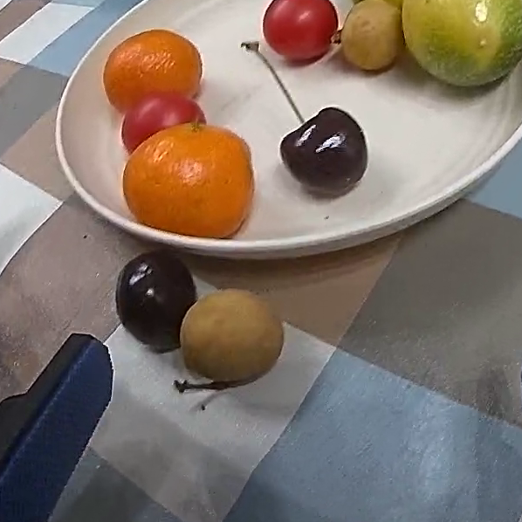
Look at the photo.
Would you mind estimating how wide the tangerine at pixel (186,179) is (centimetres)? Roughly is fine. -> 4
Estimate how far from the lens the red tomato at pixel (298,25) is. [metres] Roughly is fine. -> 0.24
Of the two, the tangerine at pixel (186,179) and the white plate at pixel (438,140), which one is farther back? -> white plate
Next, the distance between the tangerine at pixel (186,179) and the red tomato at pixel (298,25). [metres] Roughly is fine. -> 0.11
